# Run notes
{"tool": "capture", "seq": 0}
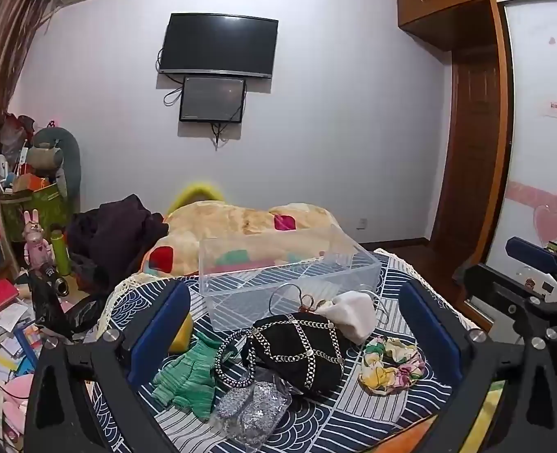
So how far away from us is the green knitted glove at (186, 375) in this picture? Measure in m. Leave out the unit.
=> 0.224
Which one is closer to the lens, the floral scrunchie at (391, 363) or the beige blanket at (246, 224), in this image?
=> floral scrunchie
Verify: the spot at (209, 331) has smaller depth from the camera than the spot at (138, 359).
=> no
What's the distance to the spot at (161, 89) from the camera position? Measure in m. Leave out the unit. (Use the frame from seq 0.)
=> 1.316
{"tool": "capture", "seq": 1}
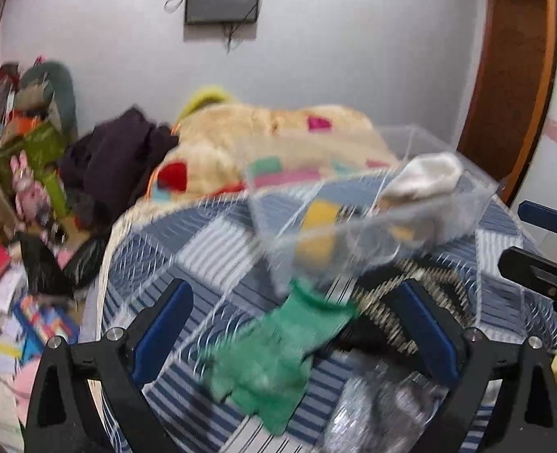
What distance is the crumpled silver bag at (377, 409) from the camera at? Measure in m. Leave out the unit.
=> 0.115
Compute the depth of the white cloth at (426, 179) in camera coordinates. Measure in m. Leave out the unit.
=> 0.210
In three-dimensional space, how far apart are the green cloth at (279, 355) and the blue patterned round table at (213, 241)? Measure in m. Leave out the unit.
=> 0.147
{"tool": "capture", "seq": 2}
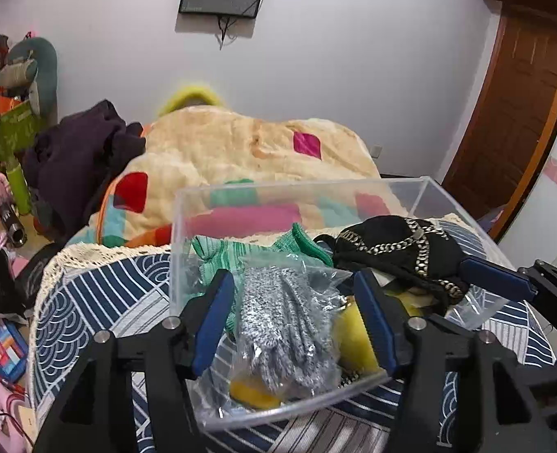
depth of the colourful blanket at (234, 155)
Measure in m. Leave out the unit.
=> 0.578
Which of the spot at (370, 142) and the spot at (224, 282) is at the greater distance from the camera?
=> spot at (370, 142)
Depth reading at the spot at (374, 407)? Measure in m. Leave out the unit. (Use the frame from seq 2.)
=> 0.137
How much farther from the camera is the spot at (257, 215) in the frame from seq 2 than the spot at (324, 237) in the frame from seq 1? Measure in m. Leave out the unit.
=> 0.046
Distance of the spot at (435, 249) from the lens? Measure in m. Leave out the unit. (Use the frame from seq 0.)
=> 2.188
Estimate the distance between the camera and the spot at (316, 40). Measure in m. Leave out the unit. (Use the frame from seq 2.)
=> 1.117
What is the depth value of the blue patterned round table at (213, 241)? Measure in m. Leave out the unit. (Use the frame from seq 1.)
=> 0.259
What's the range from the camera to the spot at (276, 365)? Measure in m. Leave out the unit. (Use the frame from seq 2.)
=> 0.108
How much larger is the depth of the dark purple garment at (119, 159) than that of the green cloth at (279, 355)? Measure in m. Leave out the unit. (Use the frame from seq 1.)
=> 0.355
